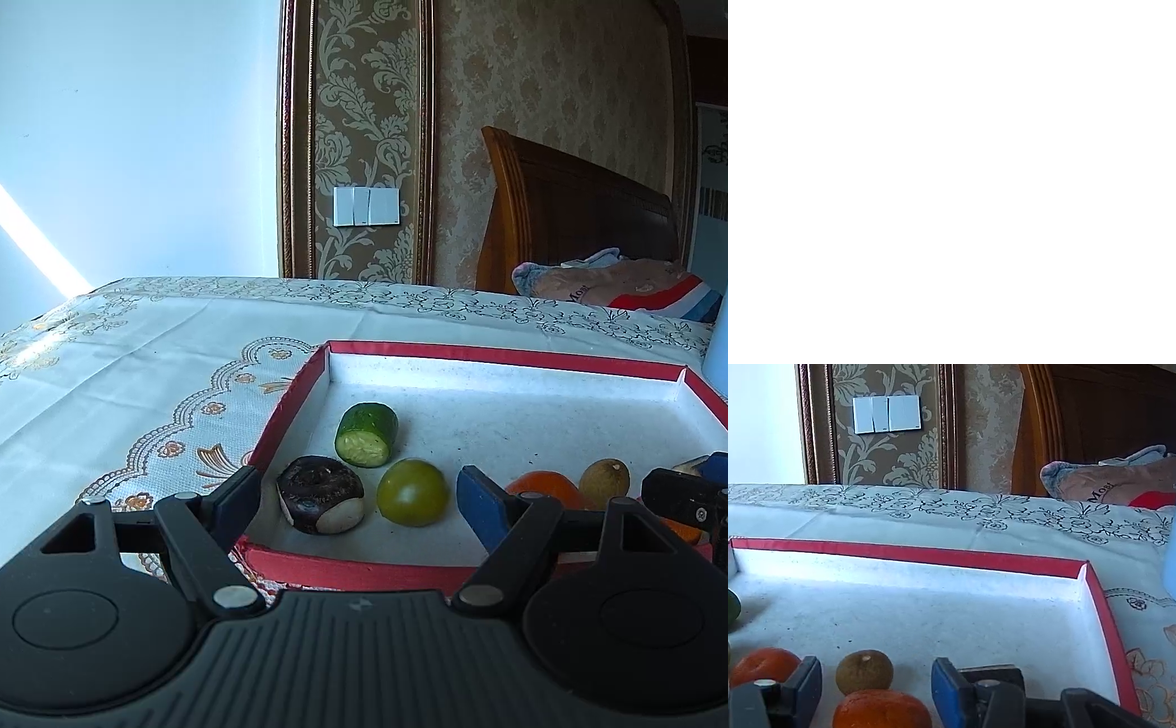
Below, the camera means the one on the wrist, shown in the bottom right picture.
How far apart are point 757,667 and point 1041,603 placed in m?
0.211

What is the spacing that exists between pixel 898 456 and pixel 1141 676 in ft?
2.891

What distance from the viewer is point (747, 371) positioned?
789 mm

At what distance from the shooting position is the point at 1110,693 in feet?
0.675

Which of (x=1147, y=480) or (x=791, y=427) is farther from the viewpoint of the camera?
(x=1147, y=480)

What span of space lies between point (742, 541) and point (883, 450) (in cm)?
69.8

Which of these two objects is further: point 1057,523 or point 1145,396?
point 1145,396

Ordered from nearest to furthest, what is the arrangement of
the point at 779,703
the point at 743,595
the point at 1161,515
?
the point at 779,703, the point at 743,595, the point at 1161,515

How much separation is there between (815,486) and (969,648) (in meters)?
0.489

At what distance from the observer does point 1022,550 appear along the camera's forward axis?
16.28 inches

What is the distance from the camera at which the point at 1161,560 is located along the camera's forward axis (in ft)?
1.320

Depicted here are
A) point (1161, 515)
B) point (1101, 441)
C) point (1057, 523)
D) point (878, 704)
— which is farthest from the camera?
point (1101, 441)

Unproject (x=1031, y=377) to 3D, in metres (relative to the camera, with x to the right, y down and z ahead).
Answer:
(0.251, -0.492, 1.101)

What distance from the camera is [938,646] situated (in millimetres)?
257

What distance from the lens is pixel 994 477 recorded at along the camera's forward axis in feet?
4.111

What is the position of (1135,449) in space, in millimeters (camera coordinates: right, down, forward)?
(716, -366, 1403)

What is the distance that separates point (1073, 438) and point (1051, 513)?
77.3cm

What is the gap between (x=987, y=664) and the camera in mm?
243

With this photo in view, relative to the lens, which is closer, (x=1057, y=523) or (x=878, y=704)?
(x=878, y=704)

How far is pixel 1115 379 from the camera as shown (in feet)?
4.318

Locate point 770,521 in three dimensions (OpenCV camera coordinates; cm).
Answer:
(-23.2, -3.4, 48.3)

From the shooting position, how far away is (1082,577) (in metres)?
0.303

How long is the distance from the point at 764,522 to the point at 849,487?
18.4 cm
